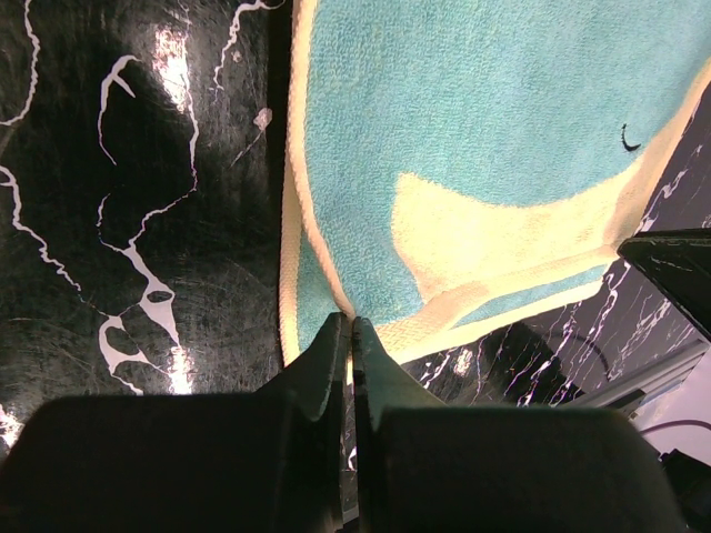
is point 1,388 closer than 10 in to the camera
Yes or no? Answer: yes
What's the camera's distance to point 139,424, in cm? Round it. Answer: 3 cm
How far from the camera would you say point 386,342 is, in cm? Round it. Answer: 20 cm
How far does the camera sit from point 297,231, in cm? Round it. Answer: 15 cm
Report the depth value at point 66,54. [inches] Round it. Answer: 4 in
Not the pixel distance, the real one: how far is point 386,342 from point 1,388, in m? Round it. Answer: 0.14 m
